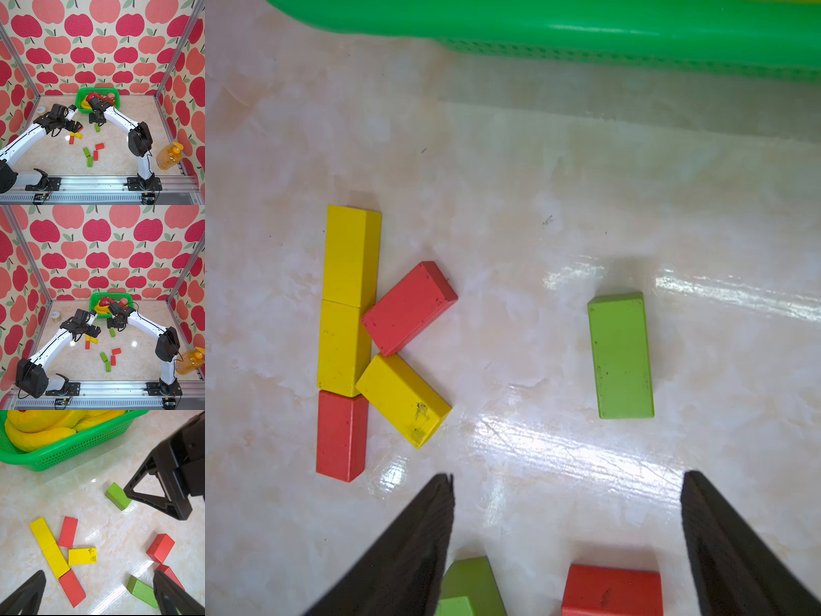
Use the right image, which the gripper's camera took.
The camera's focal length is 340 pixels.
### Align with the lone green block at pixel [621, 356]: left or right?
right

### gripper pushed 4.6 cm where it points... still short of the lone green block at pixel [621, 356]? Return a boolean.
true

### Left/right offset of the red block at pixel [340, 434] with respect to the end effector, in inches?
left by 6.4

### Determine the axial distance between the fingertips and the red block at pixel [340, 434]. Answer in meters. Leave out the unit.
0.117

